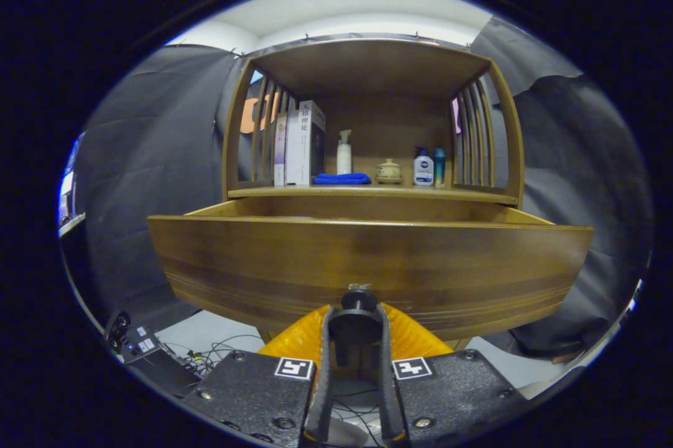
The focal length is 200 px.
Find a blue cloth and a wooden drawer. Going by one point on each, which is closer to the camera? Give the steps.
Blue cloth: pixel (357, 178), depth ≈ 48.9 cm
Wooden drawer: pixel (465, 262), depth ≈ 13.2 cm
Comparison: 13.2 < 48.9
Answer: wooden drawer
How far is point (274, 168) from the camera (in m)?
0.482
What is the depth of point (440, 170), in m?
0.581
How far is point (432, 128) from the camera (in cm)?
55.6
